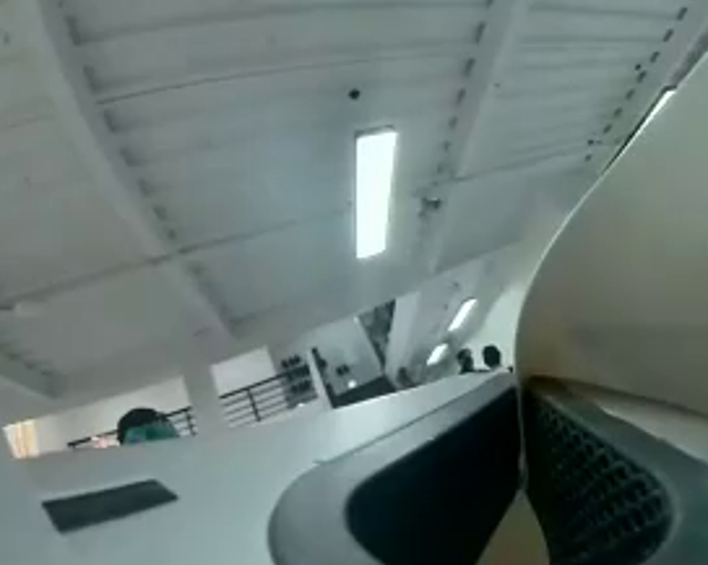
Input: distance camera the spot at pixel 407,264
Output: 453.9 cm
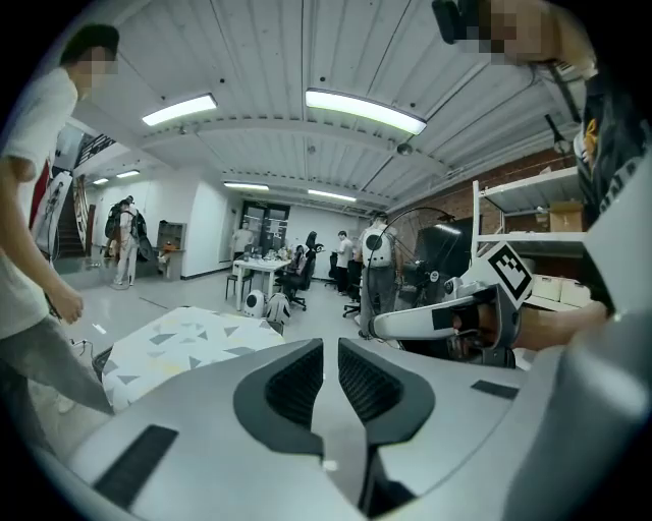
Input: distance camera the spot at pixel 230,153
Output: 263.2 cm
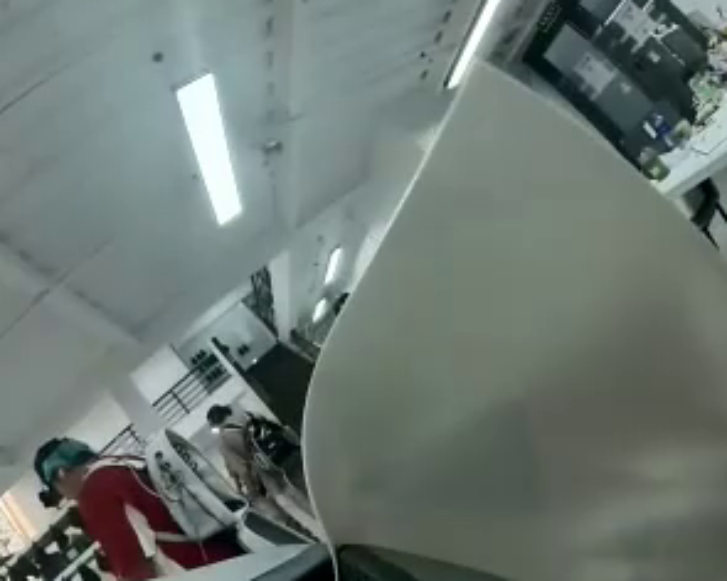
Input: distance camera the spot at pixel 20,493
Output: 593.3 cm
